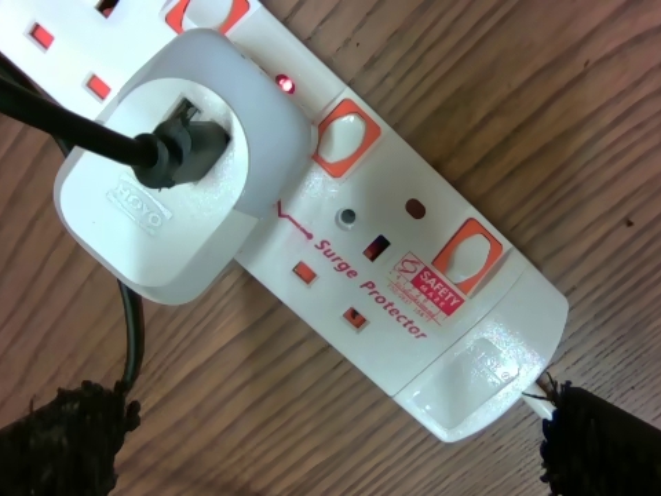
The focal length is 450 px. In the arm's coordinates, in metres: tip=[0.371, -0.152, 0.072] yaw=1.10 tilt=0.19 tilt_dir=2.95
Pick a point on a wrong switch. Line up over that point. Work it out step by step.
Wrong switch: at (344, 138)
Going straight down, the gripper lands at: (350, 315)
Error right in the picture ~ -0.002 m
Error up in the picture ~ 0.056 m
Picture right, in the arm's axes = (cos(yaw), sin(yaw)) = (cos(1.10), sin(1.10)) = (0.454, 0.891)
Picture up, in the arm's axes = (-sin(yaw), cos(yaw)) = (-0.891, 0.454)
Move = error right * picture right + error up * picture up = -0.002 * (0.454, 0.891) + 0.056 * (-0.891, 0.454) = (-0.051, 0.024) m
Goal = tip + move = (0.371, -0.152) + (-0.051, 0.024) = (0.320, -0.128) m
Distance to move = sqrt((-0.051)**2 + 0.024**2) = 0.056 m
Already lined up (within 0.02 m)? 0.056 >= 0.02, so no
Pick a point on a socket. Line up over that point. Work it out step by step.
Socket: at (384, 276)
Going straight down, the gripper lands at: (350, 315)
Error right in the picture ~ 0.011 m
Error up in the picture ~ 0.013 m
Picture right, in the arm's axes = (cos(yaw), sin(yaw)) = (cos(1.10), sin(1.10)) = (0.454, 0.891)
Picture up, in the arm's axes = (-sin(yaw), cos(yaw)) = (-0.891, 0.454)
Move = error right * picture right + error up * picture up = 0.011 * (0.454, 0.891) + 0.013 * (-0.891, 0.454) = (-0.007, 0.016) m
Goal = tip + move = (0.371, -0.152) + (-0.007, 0.016) = (0.364, -0.136) m
Distance to move = sqrt((-0.007)**2 + 0.016**2) = 0.017 m
Already lined up (within 0.02 m)? 0.017 < 0.02, so yes
